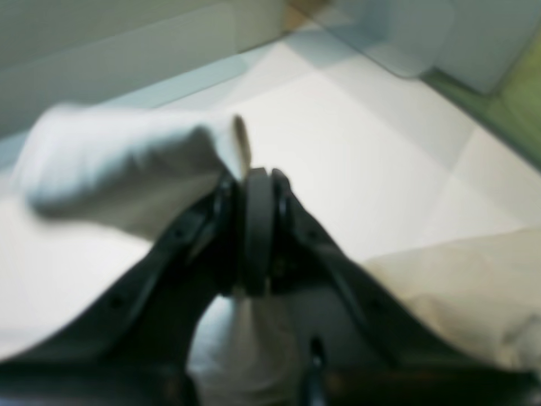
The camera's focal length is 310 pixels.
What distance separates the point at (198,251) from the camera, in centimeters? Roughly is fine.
8
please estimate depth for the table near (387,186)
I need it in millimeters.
416
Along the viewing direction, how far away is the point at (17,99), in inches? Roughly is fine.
17
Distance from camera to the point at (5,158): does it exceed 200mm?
Yes.
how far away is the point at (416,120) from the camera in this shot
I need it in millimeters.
478
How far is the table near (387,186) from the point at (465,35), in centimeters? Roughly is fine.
26
